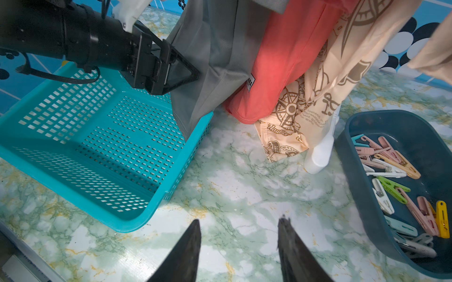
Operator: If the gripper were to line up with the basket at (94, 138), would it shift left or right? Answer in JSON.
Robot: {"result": "left"}
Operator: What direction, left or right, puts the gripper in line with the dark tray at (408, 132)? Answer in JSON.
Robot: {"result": "right"}
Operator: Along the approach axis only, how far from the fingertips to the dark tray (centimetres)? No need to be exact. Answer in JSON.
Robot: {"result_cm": 24}
